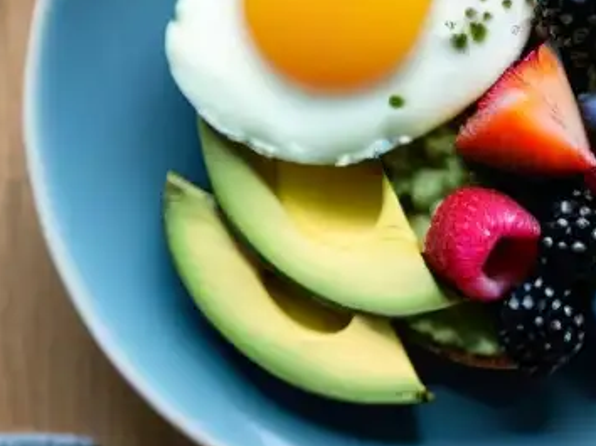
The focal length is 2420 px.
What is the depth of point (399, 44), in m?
0.61
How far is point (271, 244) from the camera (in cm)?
60.4
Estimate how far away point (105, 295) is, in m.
0.62
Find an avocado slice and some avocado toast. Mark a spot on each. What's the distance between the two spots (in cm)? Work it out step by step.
Avocado slice: pixel (280, 315), depth ≈ 61.0 cm
Avocado toast: pixel (440, 108), depth ≈ 61.2 cm
Gap in the image plane ≈ 6.6 cm
Depth gap = 61.2 - 61.0 = 0.2 cm
Total distance = sqrt(gap in the image plane^2 + depth gap^2) = sqrt(6.6^2 + 0.2^2) = 6.6 cm
